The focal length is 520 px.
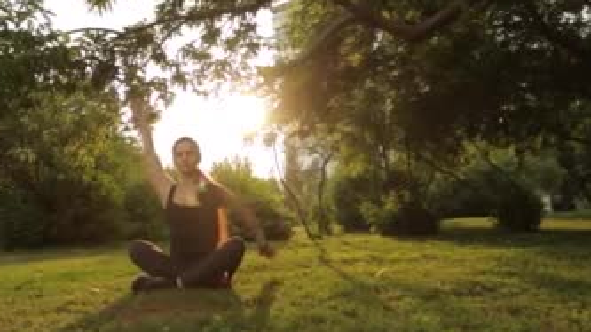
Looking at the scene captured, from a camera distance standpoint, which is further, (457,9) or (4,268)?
(4,268)

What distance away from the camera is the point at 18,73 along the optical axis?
18.3 feet

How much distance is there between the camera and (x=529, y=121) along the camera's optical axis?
17.0 meters

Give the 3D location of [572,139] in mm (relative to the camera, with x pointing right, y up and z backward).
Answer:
(9261, 944, -19003)

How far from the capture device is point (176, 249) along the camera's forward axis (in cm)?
685

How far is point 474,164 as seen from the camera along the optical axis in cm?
2816

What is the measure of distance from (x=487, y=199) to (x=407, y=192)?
12816 millimetres

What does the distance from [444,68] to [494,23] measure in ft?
5.40

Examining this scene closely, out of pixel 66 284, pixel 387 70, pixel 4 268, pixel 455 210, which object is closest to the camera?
pixel 66 284

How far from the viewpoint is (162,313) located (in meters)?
5.37

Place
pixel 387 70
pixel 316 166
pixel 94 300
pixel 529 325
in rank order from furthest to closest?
pixel 316 166
pixel 387 70
pixel 94 300
pixel 529 325

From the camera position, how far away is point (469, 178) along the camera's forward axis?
90.9 ft

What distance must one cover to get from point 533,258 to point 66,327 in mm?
7735

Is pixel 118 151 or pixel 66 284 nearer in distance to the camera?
pixel 66 284

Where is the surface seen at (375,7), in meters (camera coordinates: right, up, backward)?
(1.07, 2.19, -7.29)

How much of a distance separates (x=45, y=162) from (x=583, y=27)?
686 inches

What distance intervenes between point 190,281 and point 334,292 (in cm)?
181

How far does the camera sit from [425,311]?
5.40 meters

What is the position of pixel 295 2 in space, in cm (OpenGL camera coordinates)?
(-3, 353, -1114)

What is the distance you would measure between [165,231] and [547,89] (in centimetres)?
1421

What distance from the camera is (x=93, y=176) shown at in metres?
18.0

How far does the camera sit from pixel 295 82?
318 inches

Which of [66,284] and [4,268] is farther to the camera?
[4,268]
